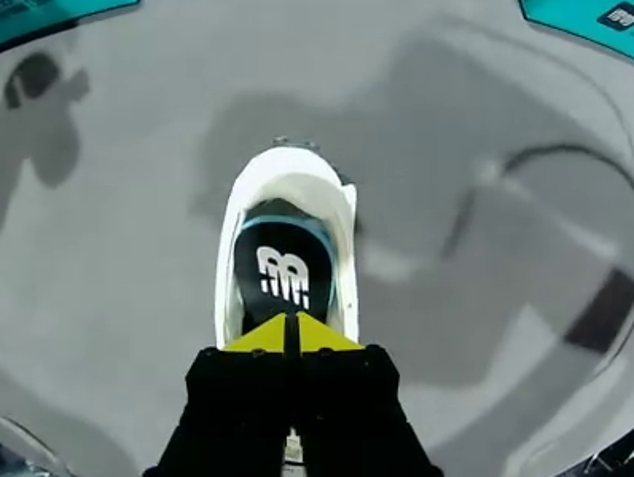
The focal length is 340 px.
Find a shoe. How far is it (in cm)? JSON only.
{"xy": [287, 241], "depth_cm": 17.9}
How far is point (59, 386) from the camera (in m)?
0.276
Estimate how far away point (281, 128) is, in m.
0.274
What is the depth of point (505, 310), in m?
0.260
